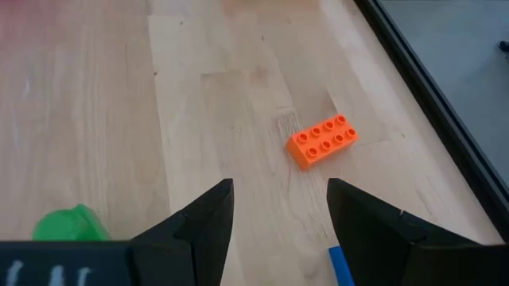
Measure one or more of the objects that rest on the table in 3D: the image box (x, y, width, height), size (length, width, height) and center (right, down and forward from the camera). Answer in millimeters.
- orange toy brick: [286, 114, 73, 56], [65, 31, 21], [64, 0, 246] mm

